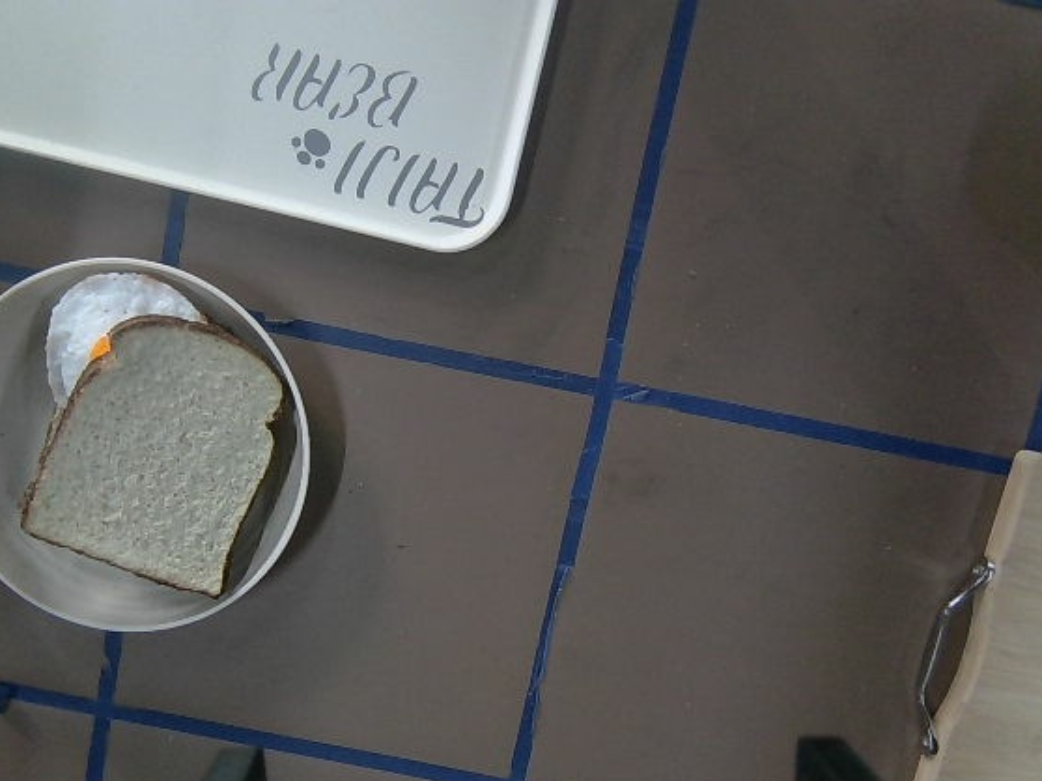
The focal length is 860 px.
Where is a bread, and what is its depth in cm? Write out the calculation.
Pixel: (161, 447)
Edges: (115, 565), (207, 323)
Apparent size = √((207 − 115)² + (565 − 323)²) = 259 px
Real size ≈ 13.8 cm
Depth = focal length × real size ÷ apparent size = 860 × 13.8 ÷ 259 = 45.8 cm
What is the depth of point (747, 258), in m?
0.46
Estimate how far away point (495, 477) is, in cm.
48.2
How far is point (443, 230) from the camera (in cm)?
46.3
